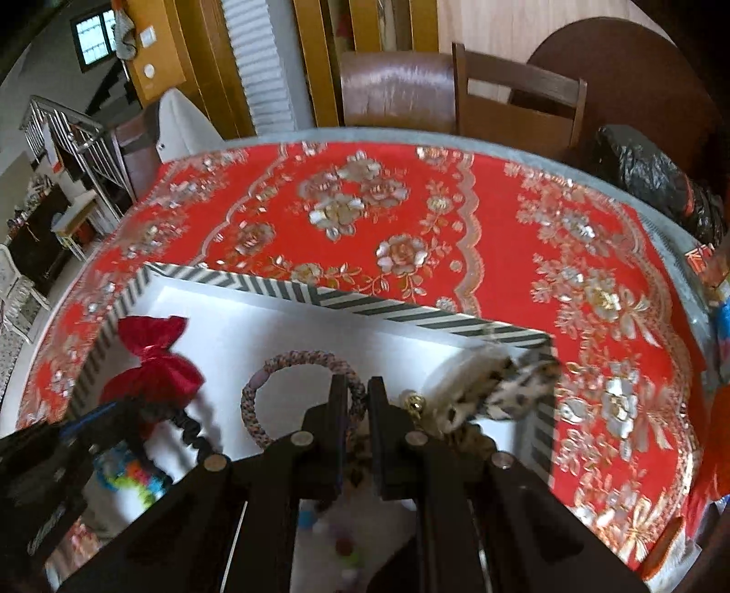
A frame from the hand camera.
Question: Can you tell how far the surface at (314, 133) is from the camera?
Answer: That's 40.6 cm.

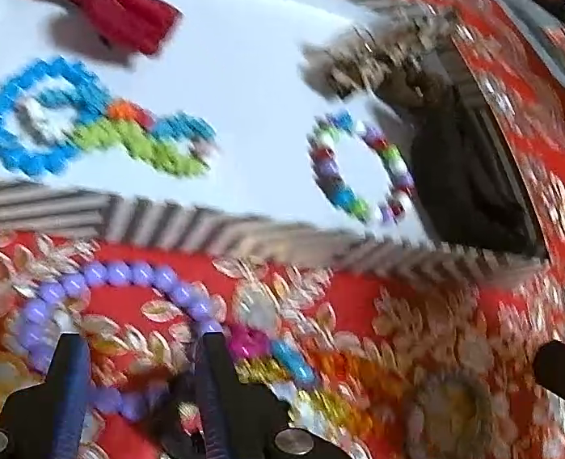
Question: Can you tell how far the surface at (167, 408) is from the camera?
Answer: That's 15.8 cm.

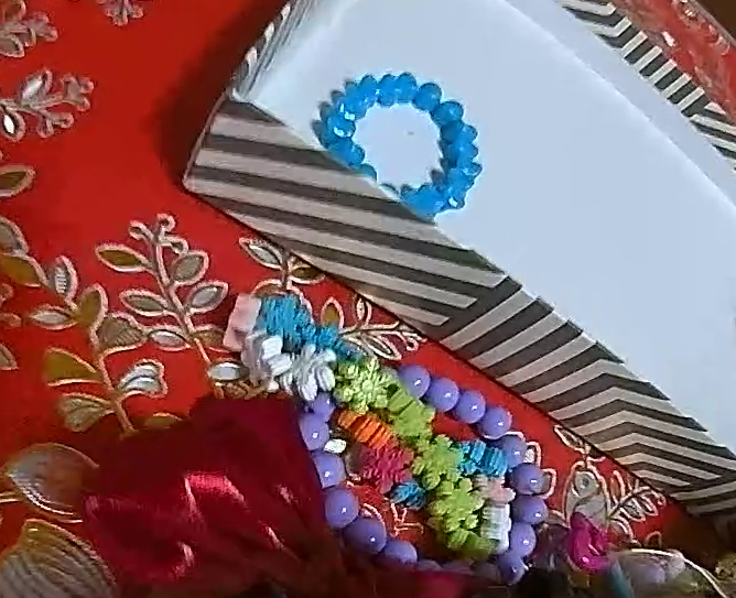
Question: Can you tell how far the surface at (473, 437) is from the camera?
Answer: That's 17.3 cm.

